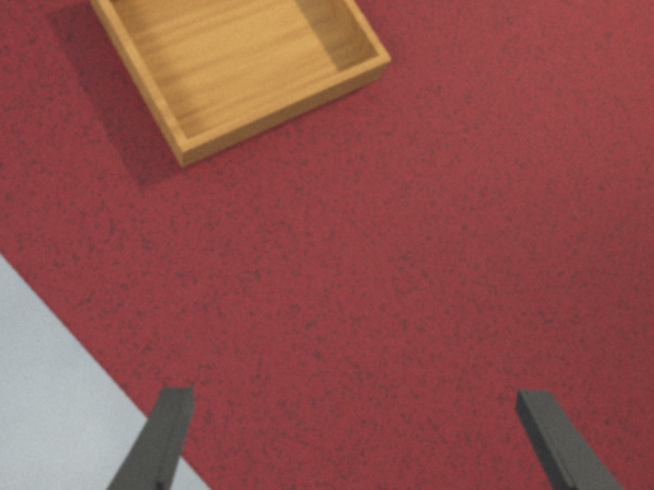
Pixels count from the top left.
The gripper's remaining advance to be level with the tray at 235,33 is 31 cm.
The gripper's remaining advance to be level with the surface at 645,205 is 31 cm.
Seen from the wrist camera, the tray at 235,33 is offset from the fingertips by 7 cm to the left.
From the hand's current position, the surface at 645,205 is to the right.
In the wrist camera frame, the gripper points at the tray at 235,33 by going up.
